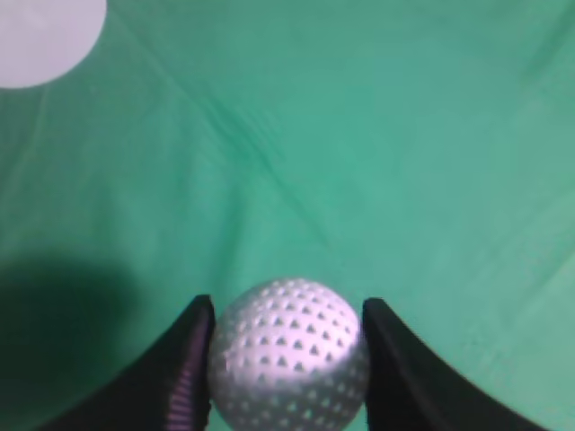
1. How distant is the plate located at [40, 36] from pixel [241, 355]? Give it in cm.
Best guess: 33.4 centimetres.
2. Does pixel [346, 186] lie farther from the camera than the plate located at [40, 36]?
no
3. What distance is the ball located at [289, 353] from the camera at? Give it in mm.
92 millimetres.
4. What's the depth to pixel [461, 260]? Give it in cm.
25.9 centimetres from the camera.
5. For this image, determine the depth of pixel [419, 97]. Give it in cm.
Somewhere near 29.6 centimetres.
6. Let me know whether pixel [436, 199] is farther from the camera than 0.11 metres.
yes
